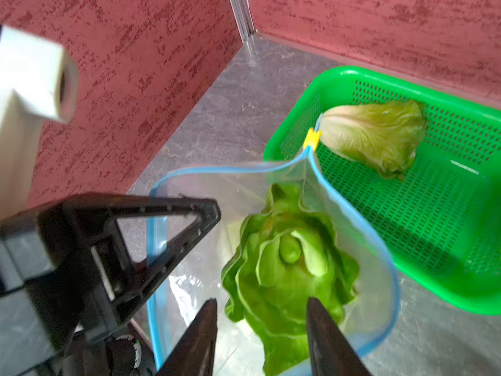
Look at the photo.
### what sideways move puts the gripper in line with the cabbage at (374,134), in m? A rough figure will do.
right: 0.19 metres

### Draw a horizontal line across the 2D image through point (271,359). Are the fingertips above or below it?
above

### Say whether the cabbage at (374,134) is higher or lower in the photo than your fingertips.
higher

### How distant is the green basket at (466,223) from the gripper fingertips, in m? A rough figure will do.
0.44 metres

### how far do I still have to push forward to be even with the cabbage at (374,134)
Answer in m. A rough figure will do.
0.30 metres

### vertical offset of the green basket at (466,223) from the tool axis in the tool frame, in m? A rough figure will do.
down: 0.12 metres

